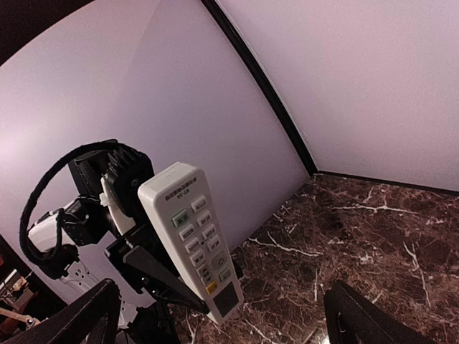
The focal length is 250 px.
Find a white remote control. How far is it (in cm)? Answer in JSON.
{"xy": [176, 198], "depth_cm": 12.7}
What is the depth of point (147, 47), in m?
0.665
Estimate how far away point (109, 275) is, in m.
0.676
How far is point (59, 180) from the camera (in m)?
0.606
